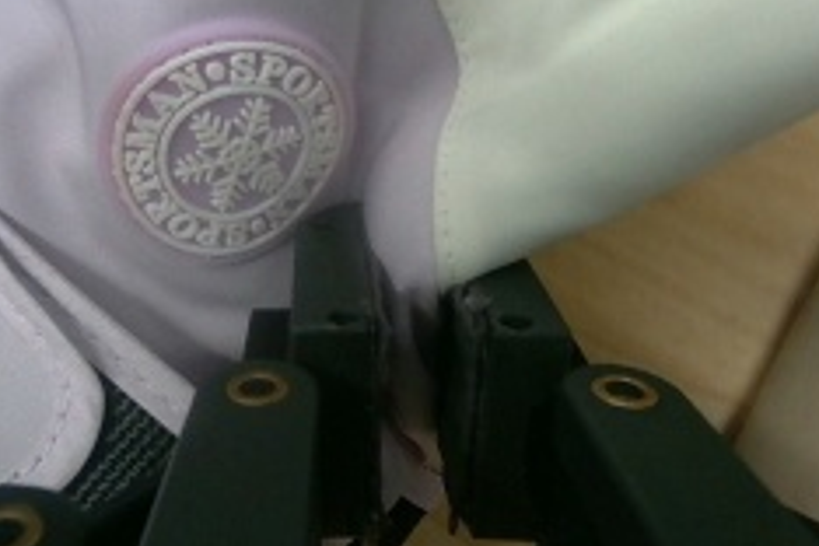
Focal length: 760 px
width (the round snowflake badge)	2.4 centimetres
